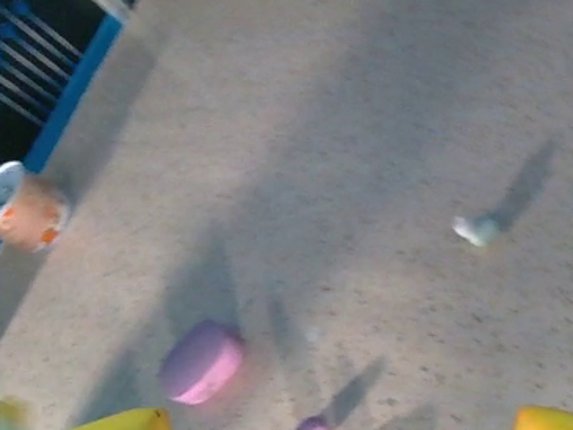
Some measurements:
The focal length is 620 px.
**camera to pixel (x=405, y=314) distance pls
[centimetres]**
36.1 cm

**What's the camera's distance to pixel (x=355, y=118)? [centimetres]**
46.9 cm

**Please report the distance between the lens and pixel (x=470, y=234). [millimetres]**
344 mm

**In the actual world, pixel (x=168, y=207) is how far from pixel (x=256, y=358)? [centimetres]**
19.3 cm

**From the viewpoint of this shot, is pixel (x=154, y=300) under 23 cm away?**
no

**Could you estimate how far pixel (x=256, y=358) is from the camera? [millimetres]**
412 mm

